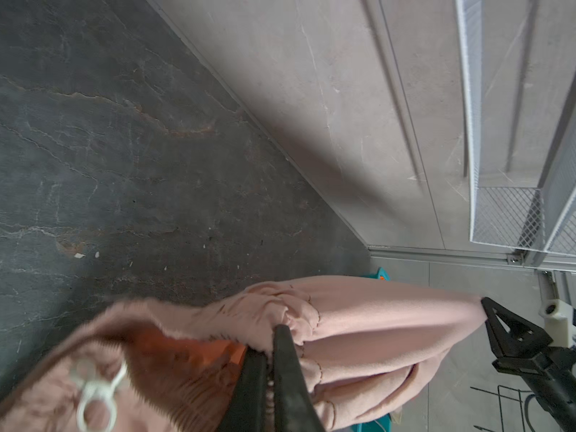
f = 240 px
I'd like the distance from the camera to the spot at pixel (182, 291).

300 millimeters.

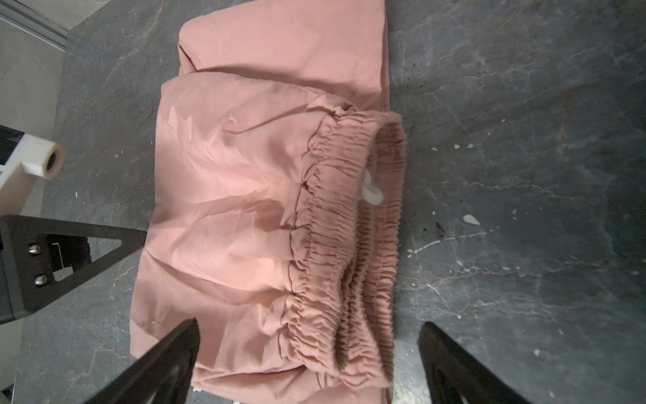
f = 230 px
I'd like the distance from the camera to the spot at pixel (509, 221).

138 millimeters.

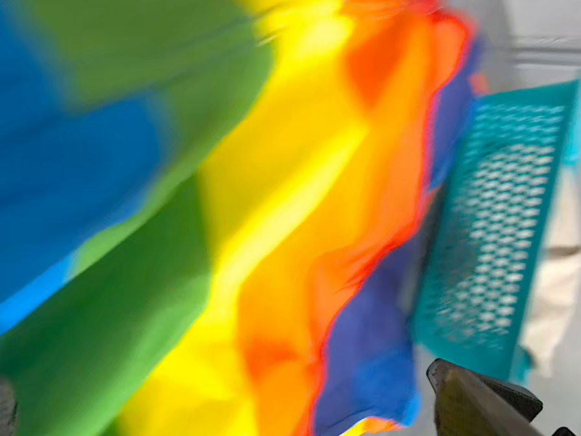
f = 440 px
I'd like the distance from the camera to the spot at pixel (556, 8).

637 millimeters.

